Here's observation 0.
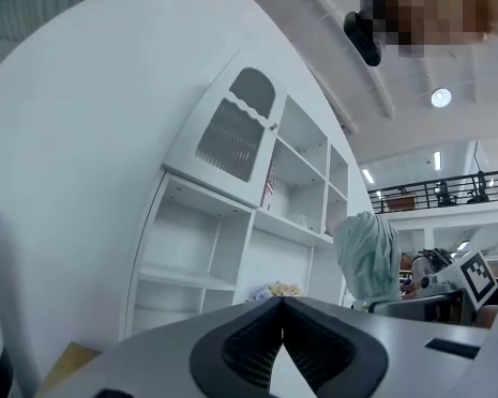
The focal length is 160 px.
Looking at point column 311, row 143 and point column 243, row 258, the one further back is point column 311, row 143.
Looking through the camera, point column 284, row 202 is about 938 mm away.
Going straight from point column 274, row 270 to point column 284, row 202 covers 393 mm.
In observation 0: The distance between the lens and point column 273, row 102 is 647 mm.
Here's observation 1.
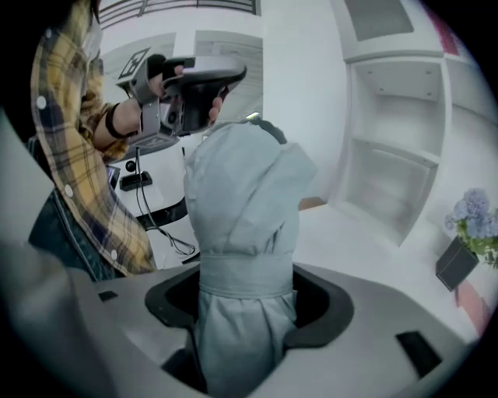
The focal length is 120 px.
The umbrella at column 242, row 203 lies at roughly 73 mm from the camera.
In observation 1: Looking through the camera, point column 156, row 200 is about 504 mm away.
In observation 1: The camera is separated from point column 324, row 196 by 637 mm.
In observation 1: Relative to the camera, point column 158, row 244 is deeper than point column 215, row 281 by 462 mm.
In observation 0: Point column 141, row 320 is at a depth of 433 mm.
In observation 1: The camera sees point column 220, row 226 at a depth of 74 mm.
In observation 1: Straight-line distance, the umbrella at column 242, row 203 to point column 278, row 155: 44 mm.
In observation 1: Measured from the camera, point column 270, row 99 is 981 mm away.
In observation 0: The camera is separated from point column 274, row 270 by 807 mm.
